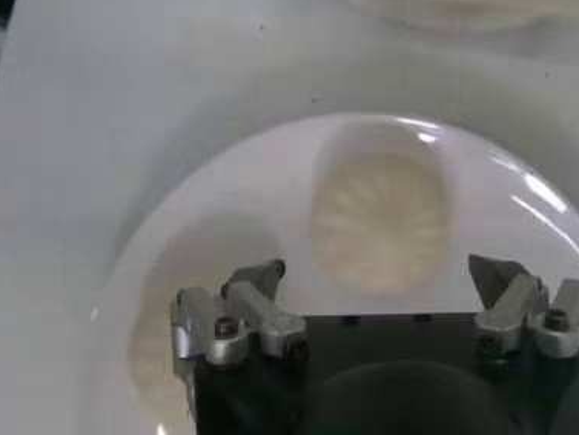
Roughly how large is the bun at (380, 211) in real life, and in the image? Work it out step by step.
Real size ≈ 8.1 cm
Edges: (380, 157), (380, 292)
Apparent size = 292 - 157 = 135 px
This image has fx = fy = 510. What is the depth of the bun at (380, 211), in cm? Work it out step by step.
Distance from the camera = focal length × real size / apparent size = 510 × 8.1 / 135 = 30.6 cm
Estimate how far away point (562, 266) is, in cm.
29.7
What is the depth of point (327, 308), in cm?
30.0
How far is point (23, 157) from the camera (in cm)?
30.9
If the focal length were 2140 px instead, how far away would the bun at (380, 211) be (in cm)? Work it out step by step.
Distance from the camera = focal length × real size / apparent size = 2140 × 8.1 / 135 = 128.4 cm
